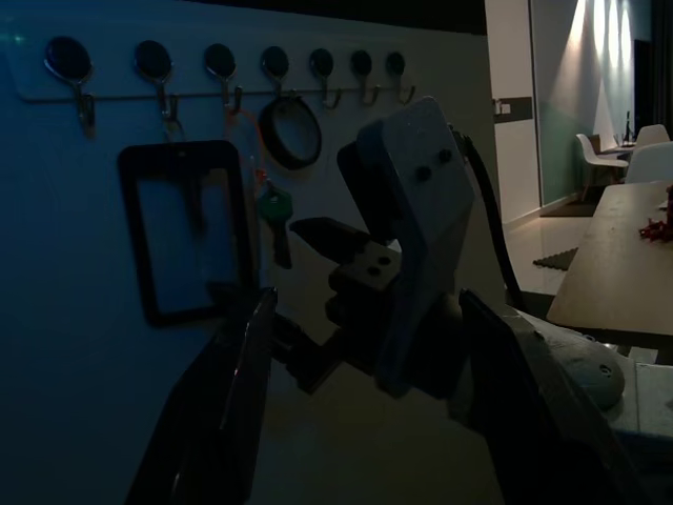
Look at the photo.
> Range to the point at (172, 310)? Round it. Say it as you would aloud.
Twenty-four centimetres
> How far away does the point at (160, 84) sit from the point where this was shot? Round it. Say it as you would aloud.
Twenty-three centimetres
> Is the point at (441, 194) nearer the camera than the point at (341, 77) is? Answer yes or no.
Yes
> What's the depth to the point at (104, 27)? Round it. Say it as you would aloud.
Twenty-one centimetres
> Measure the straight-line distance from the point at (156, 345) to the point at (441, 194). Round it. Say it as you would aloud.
Eighteen centimetres
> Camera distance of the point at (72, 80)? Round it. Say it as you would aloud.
Twenty centimetres
